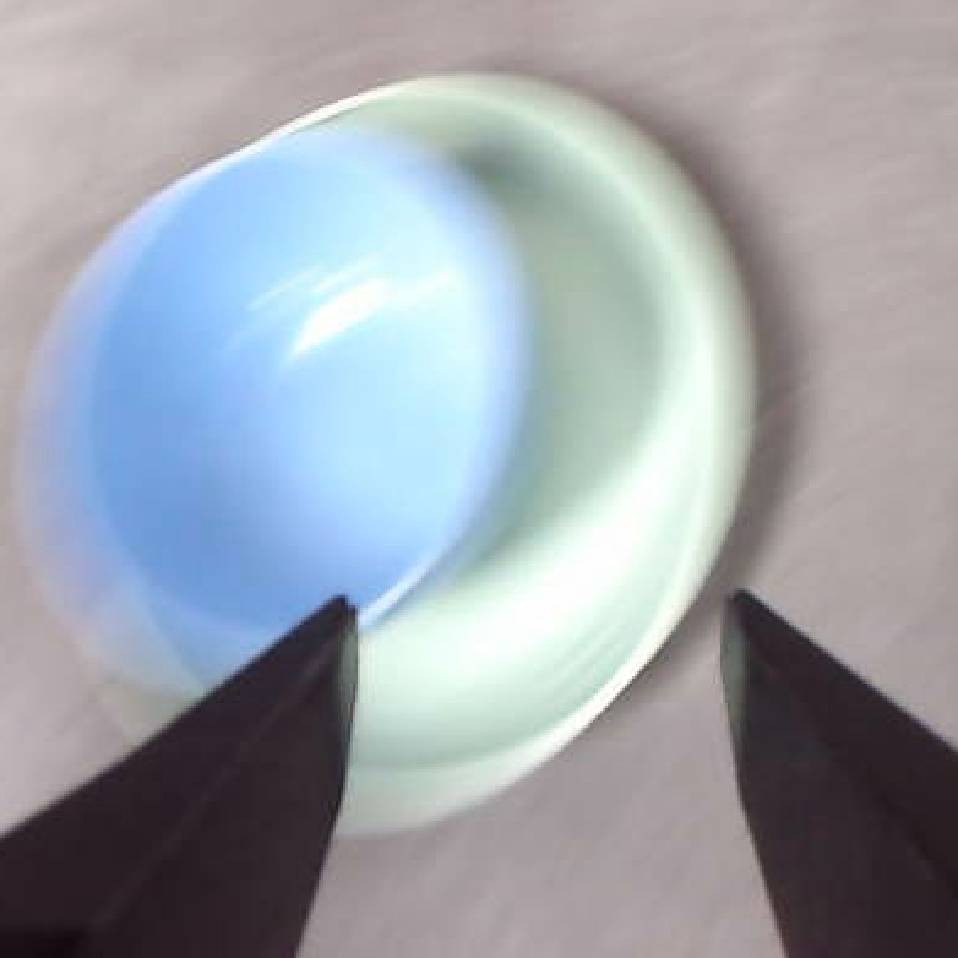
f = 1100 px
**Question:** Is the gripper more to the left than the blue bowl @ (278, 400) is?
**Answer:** no

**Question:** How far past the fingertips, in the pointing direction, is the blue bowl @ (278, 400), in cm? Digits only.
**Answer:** 19

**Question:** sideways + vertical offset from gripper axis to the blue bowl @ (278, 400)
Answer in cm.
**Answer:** 8 left, 5 down

